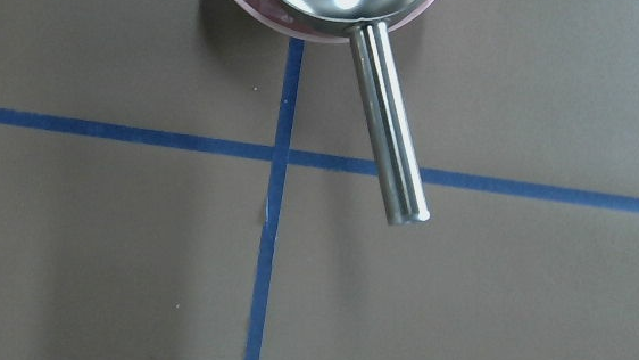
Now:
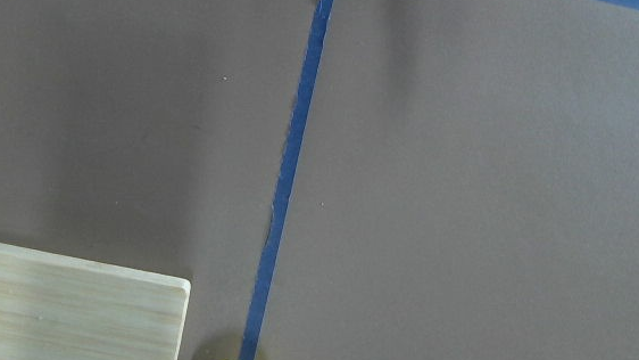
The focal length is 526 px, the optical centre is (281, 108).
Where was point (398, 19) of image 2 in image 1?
[343, 233]
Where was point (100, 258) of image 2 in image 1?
out of view
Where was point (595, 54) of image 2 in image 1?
[534, 249]
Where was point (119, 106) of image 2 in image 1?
[75, 343]
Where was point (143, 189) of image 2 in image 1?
out of view
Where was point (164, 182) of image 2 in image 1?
out of view
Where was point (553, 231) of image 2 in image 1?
out of view
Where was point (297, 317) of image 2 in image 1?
out of view
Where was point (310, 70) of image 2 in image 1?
[262, 290]
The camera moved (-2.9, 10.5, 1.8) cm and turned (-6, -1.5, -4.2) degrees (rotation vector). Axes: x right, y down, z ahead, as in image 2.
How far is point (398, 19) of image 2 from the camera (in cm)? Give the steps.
In image 1: (343, 233)
Lens distortion: small
Without the rotation = (343, 233) rotated by (6, 1.5, 4.2) degrees = (348, 181)
Disparity in y = 181 - 19 = 162 px
Pixels from centre = 181 - 108 = 73 px
Depth = (focal length * move down - pixels from centre * move ahead) / disparity = (526 * 10.5 - 73 * 1.8) / 162 = (5523 - 131.4) / 162 = 5391.6 / 162 = 33.3 cm
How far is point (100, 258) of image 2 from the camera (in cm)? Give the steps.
In image 1: out of view, so can't triangulate
Depth by eye ≈ 33.6 cm
